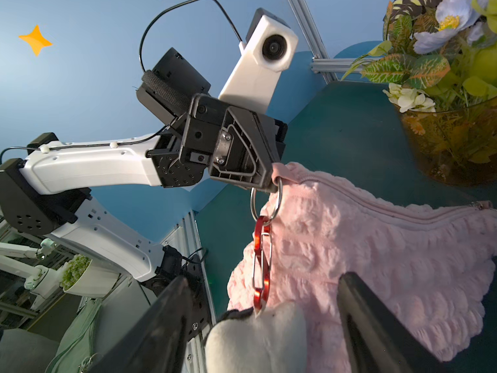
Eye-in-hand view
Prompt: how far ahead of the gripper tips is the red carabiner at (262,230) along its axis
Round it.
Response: 6 cm.

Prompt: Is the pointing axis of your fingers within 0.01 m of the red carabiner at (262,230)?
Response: No.

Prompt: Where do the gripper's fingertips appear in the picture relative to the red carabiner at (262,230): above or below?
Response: Below.

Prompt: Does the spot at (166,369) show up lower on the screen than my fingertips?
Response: Yes.

